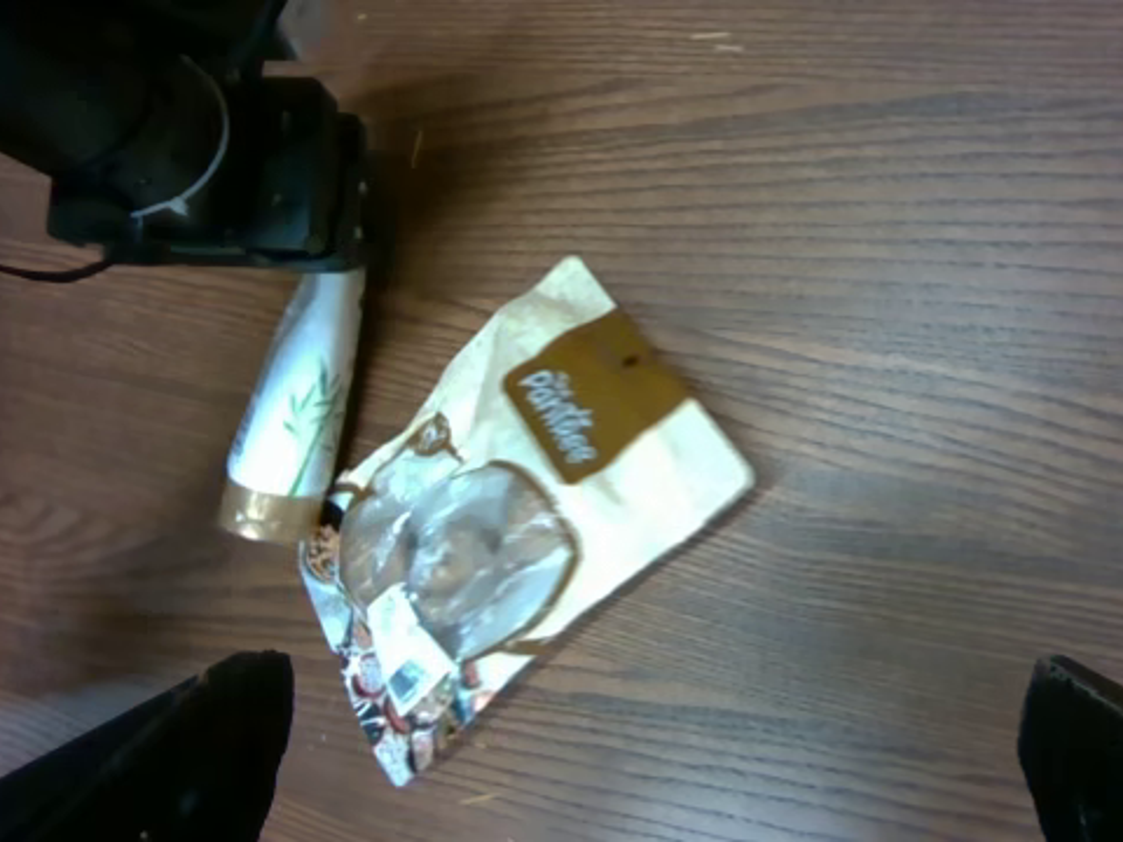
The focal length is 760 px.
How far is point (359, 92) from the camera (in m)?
0.427
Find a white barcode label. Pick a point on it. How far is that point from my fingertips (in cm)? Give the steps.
Where the fingertips would meet: at (649, 696), depth ≈ 9.5 cm
White barcode label: at (415, 663), depth ≈ 37.1 cm
Ahead = object depth - fingertip depth = 37.1 - 9.5 = 27.6 cm
Right of the fingertips ≈ -11.5 cm
Down from the fingertips ≈ 8.6 cm
Straight-line distance = √(ahead² + right² + down²) = √(27.6² + (-11.5)² + 8.6²) = 31.1 cm
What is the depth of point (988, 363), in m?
0.323
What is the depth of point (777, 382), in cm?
34.8
